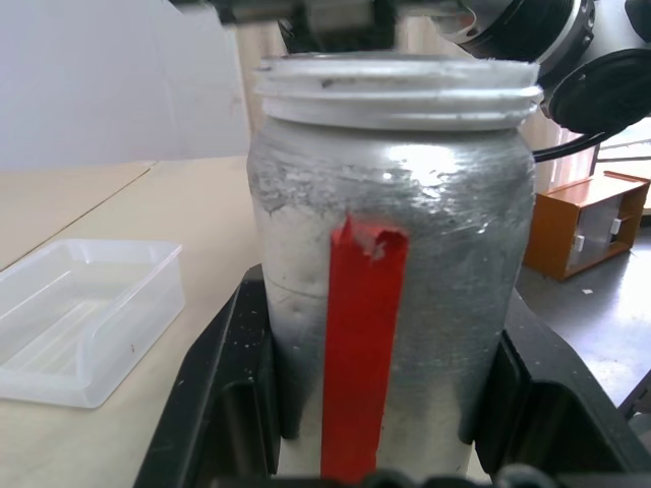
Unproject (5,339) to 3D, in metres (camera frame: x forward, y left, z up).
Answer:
(0.255, 0.208, -0.061)

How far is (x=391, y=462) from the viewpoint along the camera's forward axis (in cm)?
7.0

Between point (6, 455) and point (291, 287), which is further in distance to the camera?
point (6, 455)

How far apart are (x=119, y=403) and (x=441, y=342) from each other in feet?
0.70

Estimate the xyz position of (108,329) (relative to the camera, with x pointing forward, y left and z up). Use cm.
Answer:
(21.2, 11.7, -4.5)

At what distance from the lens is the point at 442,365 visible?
0.06 meters

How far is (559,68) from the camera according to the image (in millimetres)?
231

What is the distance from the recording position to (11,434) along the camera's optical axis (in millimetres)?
200

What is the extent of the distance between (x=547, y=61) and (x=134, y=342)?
291 millimetres

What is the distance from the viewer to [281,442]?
0.08m

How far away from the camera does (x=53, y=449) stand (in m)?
0.19

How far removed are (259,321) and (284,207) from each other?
2.2 cm

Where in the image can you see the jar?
(392,296)

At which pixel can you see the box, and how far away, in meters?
(82, 315), 0.280 meters

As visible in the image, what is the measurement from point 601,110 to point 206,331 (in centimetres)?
27.4

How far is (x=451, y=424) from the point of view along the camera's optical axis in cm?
6.8

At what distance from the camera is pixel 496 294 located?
6.0 centimetres

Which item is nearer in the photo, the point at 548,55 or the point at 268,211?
the point at 268,211
